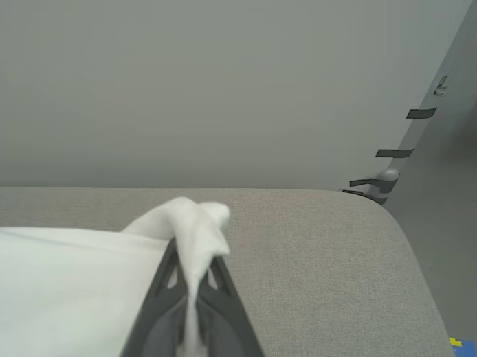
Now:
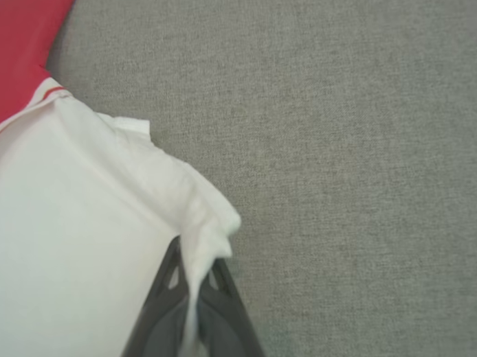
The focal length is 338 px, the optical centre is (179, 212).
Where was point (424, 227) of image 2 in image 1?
[281, 325]
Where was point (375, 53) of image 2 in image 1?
[272, 252]
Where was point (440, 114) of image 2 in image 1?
[295, 281]
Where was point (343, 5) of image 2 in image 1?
[262, 229]
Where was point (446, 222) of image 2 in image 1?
[290, 324]
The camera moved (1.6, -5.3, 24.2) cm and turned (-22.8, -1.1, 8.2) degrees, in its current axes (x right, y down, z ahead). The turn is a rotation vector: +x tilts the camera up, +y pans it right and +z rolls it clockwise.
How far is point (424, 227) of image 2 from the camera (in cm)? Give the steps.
Same point in image 1: (281, 325)
Lens distortion: small
Without the rotation = (281, 325) rotated by (22.8, 1.1, -8.2) degrees = (289, 172)
Shift in x = 289 − 424 = -135 px
Pixels from centre = 289 − 179 = 110 px
Depth = (focal length × move right − pixels from centre × move ahead) / shift = (338 × 1.6 − 110 × 24.2) / (-135) = (540.8 − 2662) / (-135) = -2121.2 / (-135) = 15.7 cm
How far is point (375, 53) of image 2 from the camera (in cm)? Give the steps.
Same point in image 1: (272, 252)
Lens distortion: small
Without the rotation = (272, 252) rotated by (22.8, 1.1, -8.2) degrees = (278, 100)
Shift in x = 278 − 375 = -97 px
Pixels from centre = 278 − 179 = 99 px
Depth = (focal length × move right − pixels from centre × move ahead) / shift = (338 × 1.6 − 99 × 24.2) / (-97) = (540.8 − 2395.8) / (-97) = -1855 / (-97) = 19.1 cm
